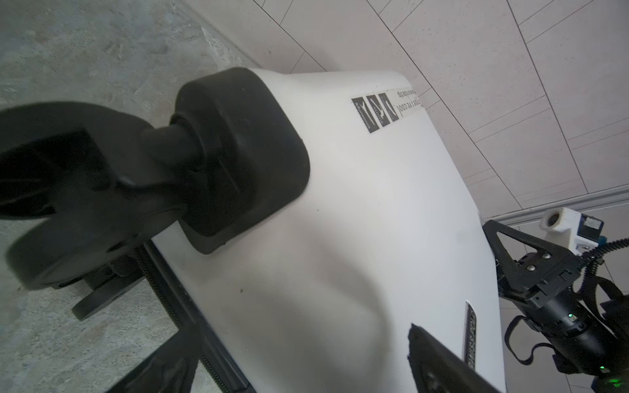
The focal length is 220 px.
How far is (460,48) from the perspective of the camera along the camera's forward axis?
0.401 meters

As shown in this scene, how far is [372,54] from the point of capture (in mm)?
431

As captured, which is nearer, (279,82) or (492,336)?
(279,82)

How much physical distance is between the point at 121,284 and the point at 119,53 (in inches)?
11.17

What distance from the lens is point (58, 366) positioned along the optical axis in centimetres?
18.4

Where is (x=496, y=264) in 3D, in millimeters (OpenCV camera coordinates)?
(263, 71, 300)

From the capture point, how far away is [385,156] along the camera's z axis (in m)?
0.167

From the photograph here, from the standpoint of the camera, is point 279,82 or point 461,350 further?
point 461,350

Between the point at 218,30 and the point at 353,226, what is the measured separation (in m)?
0.474

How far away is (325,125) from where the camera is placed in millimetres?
130

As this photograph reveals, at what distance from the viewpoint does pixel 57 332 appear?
190 millimetres

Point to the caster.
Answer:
(61, 204)

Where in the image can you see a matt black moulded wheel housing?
(245, 160)

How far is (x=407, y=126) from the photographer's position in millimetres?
228

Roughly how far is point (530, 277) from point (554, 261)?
3.1cm

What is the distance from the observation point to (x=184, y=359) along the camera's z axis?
0.252 feet

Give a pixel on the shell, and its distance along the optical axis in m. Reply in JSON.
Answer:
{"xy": [340, 221], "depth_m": 0.112}

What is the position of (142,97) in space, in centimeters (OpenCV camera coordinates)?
(-21.2, -13.7, 28.9)

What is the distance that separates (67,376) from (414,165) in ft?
1.141

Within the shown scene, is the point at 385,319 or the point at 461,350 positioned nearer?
the point at 385,319
